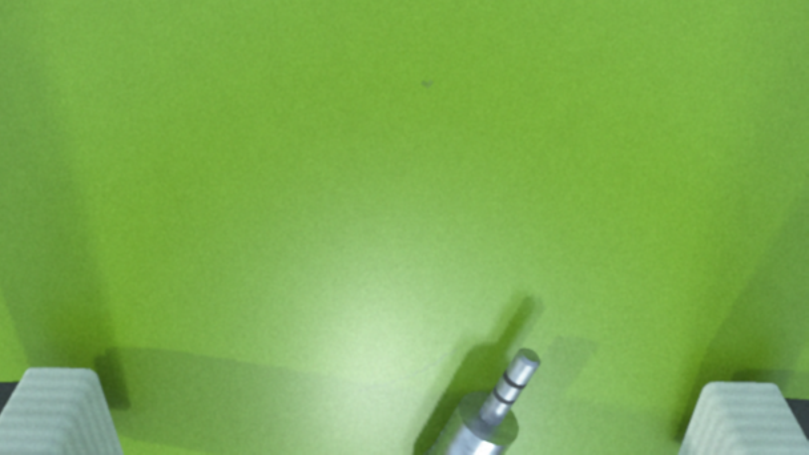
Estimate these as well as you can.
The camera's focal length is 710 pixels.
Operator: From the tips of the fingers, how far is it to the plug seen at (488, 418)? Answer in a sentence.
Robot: The straight-line distance between the gripper tips and the plug seen at (488, 418) is 0.014 meters.
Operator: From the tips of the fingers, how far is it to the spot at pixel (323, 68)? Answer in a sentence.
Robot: The straight-line distance between the gripper tips and the spot at pixel (323, 68) is 0.056 meters.
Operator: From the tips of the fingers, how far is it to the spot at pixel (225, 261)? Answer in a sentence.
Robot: The straight-line distance between the gripper tips and the spot at pixel (225, 261) is 0.036 meters.
